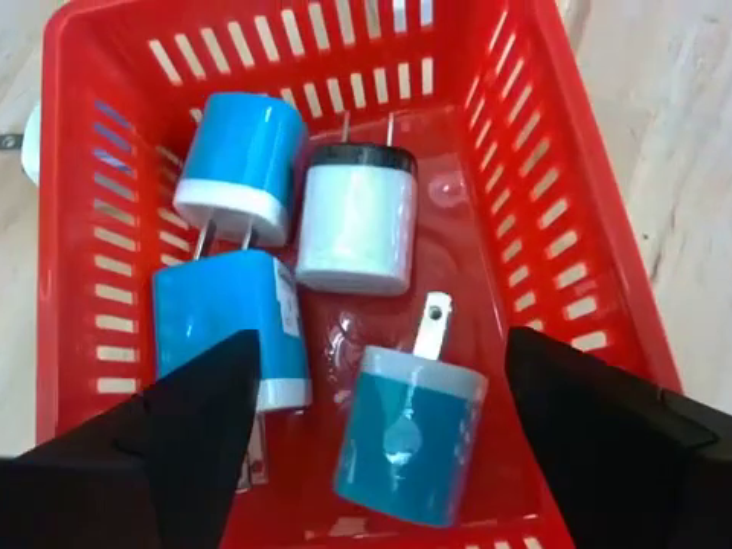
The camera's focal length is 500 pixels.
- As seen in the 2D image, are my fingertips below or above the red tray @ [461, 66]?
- below
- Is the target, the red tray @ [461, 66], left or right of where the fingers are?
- right
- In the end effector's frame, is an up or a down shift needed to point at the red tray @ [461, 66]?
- up
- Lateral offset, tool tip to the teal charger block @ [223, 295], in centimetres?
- left: 4.1 cm
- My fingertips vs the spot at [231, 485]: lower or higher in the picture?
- higher
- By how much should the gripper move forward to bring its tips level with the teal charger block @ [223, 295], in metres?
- around 0.014 m
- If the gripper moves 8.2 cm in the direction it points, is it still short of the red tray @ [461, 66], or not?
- no
